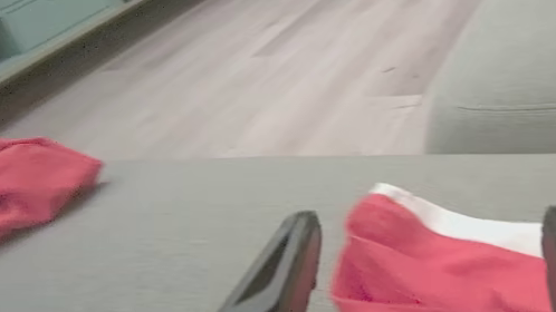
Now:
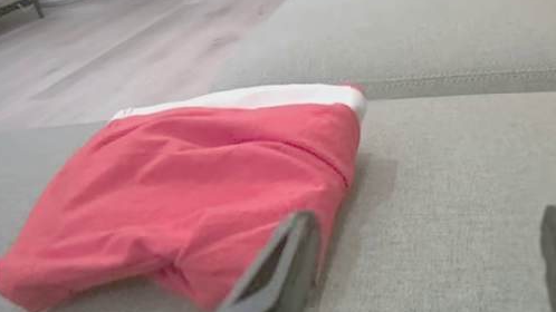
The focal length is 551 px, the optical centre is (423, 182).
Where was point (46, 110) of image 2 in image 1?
[267, 67]
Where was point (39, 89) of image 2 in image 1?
[261, 44]
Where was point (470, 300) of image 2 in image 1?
out of view
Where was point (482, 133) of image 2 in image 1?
out of view
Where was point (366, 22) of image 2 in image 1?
out of view
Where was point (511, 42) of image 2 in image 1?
out of view
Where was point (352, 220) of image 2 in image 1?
out of view
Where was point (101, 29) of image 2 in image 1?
out of view
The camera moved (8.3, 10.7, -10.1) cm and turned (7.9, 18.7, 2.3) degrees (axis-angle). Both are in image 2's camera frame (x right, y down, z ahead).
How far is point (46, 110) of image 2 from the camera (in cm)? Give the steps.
Match in image 1: (267, 67)
Lens distortion: small
With the camera's turn undone = (267, 67) rotated by (-7.9, -18.7, -2.3) degrees = (46, 144)
Shift in y = 144 − 110 = 34 px
Pixels from centre = 144 − 182 = -38 px
Depth = (focal length × move down − pixels from centre × move ahead) / shift = (551 × 10.7 − (-38) × (-10.1)) / 34 = (5895.7 − 383.8) / 34 = 5511.9 / 34 = 162.1 cm
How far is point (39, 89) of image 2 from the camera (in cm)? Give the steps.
Match in image 1: (261, 44)
Lens distortion: small
With the camera's turn undone = (261, 44) rotated by (-7.9, -18.7, -2.3) degrees = (39, 118)
Shift in y = 118 − 89 = 29 px
Pixels from centre = 118 − 182 = -64 px
Depth = (focal length × move down − pixels from centre × move ahead) / shift = (551 × 10.7 − (-64) × (-10.1)) / 29 = (5895.7 − 646.4) / 29 = 5249.3 / 29 = 181.0 cm
